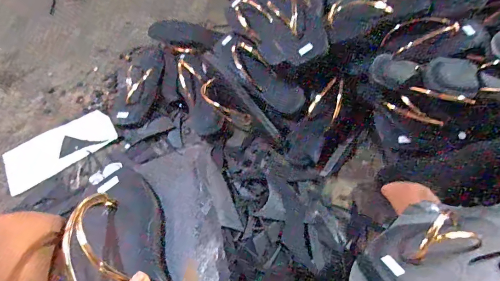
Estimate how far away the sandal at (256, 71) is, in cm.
71.9
